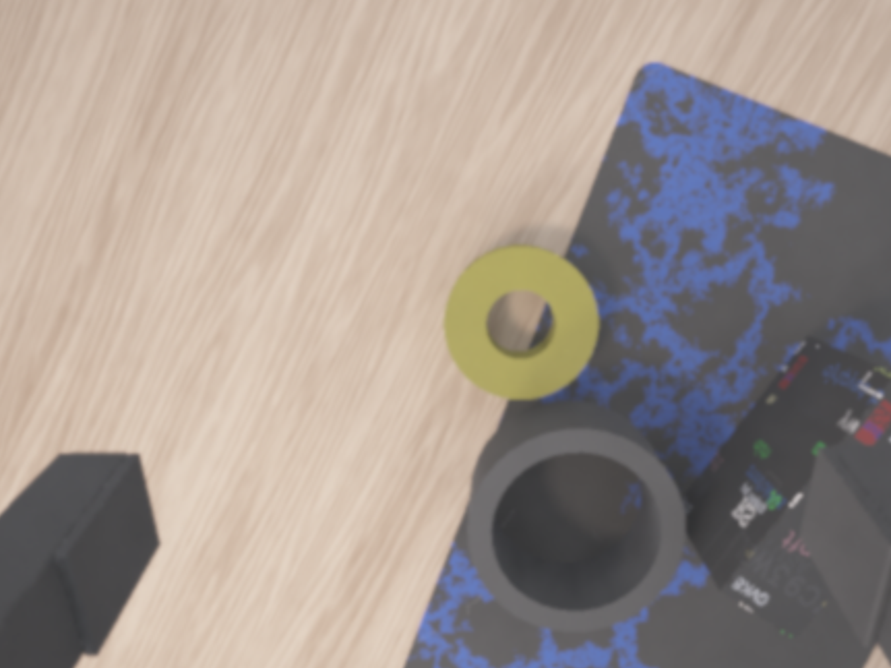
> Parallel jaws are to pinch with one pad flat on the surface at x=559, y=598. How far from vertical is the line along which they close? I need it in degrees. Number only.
89
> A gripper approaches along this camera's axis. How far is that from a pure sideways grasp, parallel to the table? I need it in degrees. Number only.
79
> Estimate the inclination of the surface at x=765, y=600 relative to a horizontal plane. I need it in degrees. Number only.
0
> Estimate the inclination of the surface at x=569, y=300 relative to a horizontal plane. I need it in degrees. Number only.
0
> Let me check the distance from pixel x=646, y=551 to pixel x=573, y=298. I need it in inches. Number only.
4.8
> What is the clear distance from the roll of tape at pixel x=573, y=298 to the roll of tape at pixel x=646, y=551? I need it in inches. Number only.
0.3
